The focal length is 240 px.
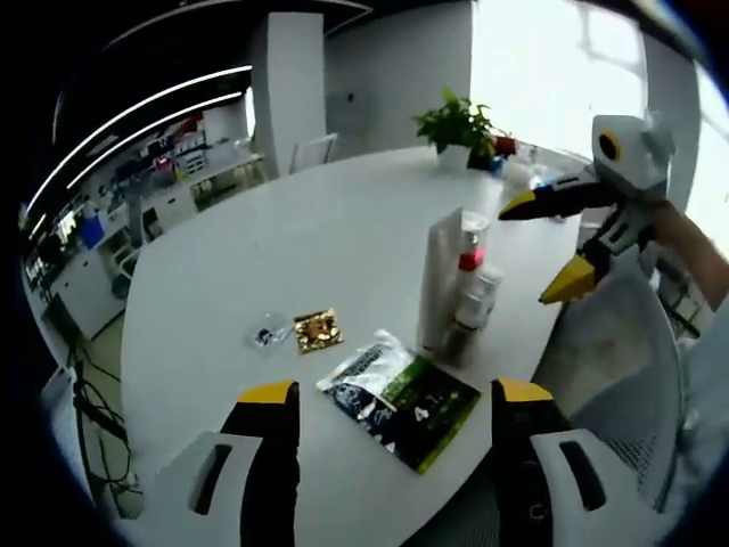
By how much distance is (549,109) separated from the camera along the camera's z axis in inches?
53.09

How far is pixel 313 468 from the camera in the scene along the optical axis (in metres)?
0.18

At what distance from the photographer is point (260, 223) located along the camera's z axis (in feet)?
1.98

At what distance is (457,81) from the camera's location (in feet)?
5.53

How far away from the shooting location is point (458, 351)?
25.3 cm

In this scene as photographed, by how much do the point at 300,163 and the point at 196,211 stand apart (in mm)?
1380

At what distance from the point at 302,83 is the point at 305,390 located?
109.69 inches

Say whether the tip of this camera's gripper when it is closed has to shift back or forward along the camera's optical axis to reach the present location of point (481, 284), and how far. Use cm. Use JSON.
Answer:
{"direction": "forward", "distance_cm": 9.7}

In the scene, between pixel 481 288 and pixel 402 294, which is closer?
pixel 481 288

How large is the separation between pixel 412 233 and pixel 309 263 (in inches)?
9.22

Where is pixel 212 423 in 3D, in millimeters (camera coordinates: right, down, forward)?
(-221, 180, 202)

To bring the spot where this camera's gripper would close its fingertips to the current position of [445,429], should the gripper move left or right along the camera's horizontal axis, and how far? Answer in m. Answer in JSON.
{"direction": "right", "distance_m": 0.064}

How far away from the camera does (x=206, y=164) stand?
6.280 ft

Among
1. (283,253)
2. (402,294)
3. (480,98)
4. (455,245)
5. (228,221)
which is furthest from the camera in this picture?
(480,98)

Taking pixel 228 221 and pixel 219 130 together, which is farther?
pixel 219 130

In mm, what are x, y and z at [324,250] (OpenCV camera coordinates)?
(-131, -61, 483)

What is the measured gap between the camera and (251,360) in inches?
11.15

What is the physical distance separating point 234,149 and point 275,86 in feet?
2.90

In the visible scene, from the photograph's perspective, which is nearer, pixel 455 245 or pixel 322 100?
pixel 455 245

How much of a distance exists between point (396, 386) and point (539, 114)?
7.813 ft

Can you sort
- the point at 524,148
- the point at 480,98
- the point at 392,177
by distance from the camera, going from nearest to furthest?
the point at 392,177
the point at 524,148
the point at 480,98

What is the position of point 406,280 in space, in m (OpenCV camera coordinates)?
(0.031, 0.002, 0.405)

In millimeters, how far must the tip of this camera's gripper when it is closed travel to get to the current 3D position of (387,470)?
151

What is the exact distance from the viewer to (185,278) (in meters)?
0.42

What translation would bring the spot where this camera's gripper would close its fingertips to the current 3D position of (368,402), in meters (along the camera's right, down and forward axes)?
(-0.019, 0.086, 0.119)

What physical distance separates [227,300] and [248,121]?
5.48 meters

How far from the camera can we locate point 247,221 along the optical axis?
0.63 metres
